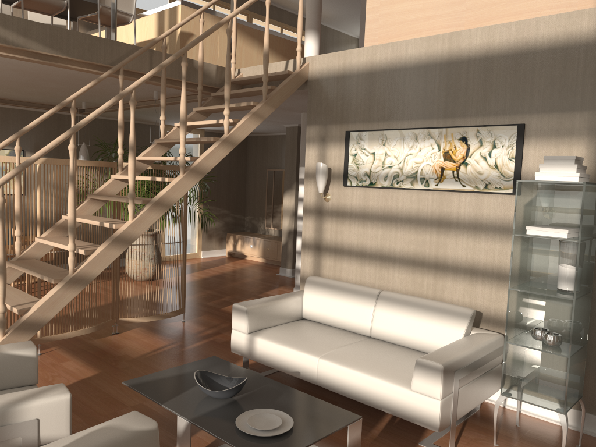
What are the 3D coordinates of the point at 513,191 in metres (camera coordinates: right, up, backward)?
(1.50, 0.22, -3.59)

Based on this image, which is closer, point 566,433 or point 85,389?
point 566,433

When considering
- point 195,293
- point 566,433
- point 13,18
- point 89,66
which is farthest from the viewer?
point 195,293

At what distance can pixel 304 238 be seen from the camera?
16.2ft

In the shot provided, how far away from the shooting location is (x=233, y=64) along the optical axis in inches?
212

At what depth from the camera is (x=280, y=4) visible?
415 inches

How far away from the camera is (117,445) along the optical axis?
189cm

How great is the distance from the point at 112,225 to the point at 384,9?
2.91m

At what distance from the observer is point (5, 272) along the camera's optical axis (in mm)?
3060

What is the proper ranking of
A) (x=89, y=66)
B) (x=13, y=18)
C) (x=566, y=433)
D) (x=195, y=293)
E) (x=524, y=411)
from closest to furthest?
1. (x=566, y=433)
2. (x=524, y=411)
3. (x=13, y=18)
4. (x=89, y=66)
5. (x=195, y=293)

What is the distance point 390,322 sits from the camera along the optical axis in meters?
3.75

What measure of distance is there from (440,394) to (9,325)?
4.28 m

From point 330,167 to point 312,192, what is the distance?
1.00 ft

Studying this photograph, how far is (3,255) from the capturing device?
3.04 meters

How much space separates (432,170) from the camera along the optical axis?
4.01 meters

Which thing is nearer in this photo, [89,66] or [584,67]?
[584,67]

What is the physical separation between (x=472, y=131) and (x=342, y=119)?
4.01 ft

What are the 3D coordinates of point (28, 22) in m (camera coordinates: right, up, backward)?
(-2.09, 1.56, -4.00)

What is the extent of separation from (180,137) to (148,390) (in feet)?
6.08

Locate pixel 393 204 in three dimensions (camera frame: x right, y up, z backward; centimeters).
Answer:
(79, 16, -427)

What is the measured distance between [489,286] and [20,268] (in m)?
3.39

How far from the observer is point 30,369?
2.79m

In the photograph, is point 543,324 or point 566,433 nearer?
point 566,433
